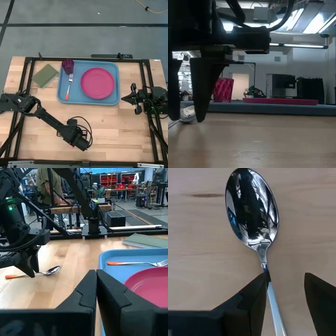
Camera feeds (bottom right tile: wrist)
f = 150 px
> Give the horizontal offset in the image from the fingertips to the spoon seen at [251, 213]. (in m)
left: 0.022
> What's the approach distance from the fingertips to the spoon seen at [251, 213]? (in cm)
1.4
